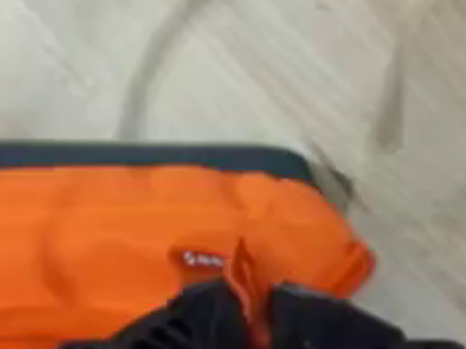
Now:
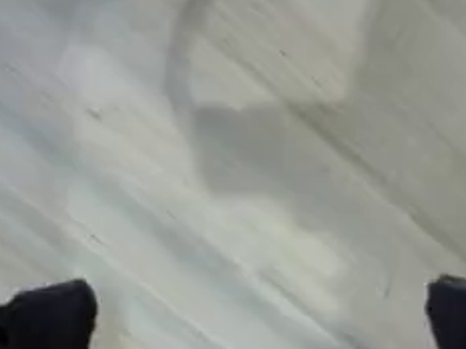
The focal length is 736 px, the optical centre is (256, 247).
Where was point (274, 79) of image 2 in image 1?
out of view
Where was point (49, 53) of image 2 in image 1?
out of view
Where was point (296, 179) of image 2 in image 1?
out of view
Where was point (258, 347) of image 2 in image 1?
out of view
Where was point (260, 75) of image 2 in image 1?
out of view
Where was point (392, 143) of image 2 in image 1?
out of view
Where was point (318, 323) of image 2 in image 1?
out of view
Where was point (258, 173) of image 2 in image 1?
out of view
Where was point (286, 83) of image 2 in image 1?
out of view
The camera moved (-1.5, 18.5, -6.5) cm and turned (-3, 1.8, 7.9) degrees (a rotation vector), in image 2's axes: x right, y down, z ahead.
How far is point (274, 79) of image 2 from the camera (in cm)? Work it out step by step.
Same point in image 1: out of view, so can't triangulate
Depth by eye ≈ 39.9 cm
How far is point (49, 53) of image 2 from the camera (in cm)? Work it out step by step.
Same point in image 1: out of view, so can't triangulate
Depth by eye ≈ 40.2 cm
